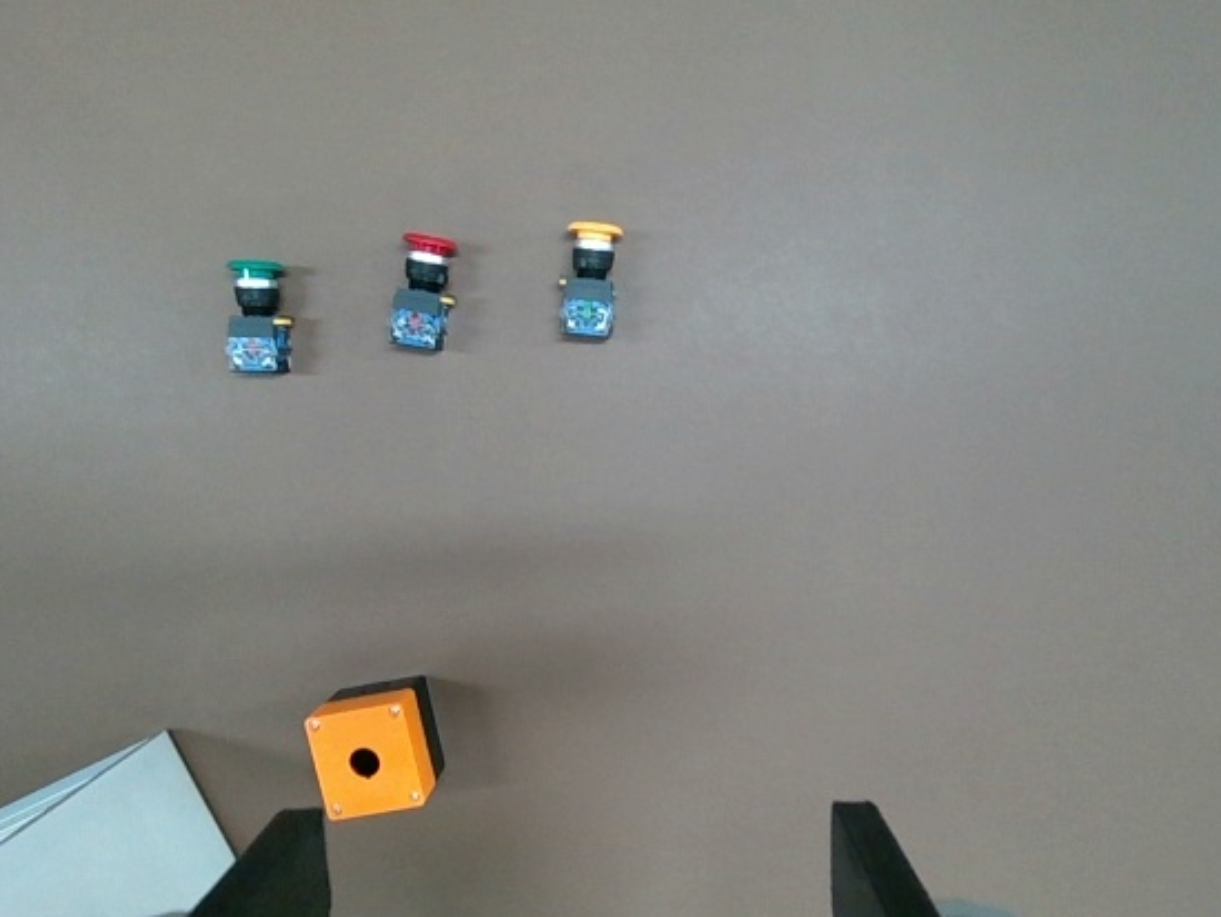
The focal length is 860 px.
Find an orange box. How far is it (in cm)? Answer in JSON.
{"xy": [376, 749], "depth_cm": 59.8}
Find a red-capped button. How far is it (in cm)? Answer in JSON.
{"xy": [425, 243], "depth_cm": 58.8}
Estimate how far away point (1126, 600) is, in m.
0.636
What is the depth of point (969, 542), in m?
0.633
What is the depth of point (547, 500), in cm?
63.7
